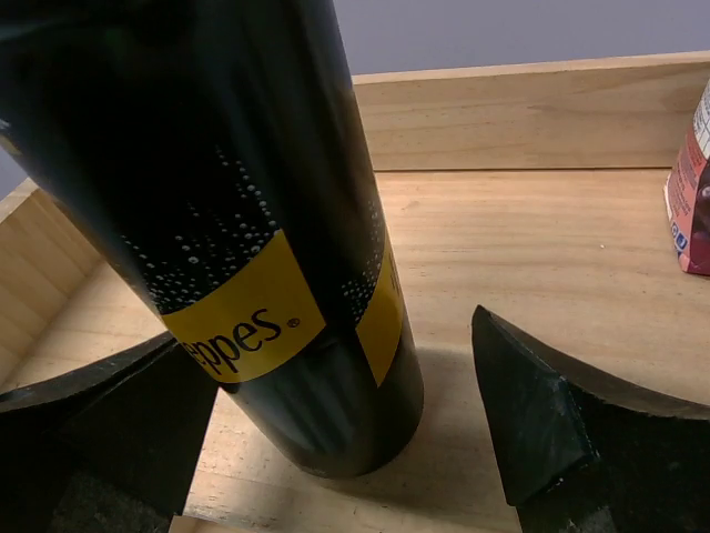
What left-right shift would put the TCP in line with the black can seen at (191, 128)? Use a full sentence.
Answer: The lateral shift required before the jaws line up with the black can seen at (191, 128) is 1.8 cm to the left.
